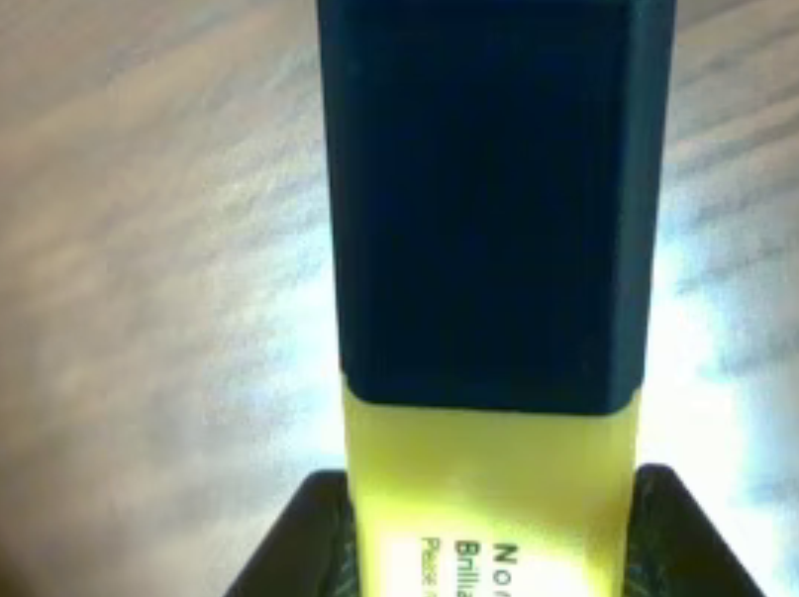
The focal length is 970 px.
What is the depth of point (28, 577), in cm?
17.9
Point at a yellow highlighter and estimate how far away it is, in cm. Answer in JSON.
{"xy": [497, 37], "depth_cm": 6.5}
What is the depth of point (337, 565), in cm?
7.5
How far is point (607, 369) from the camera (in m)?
0.073
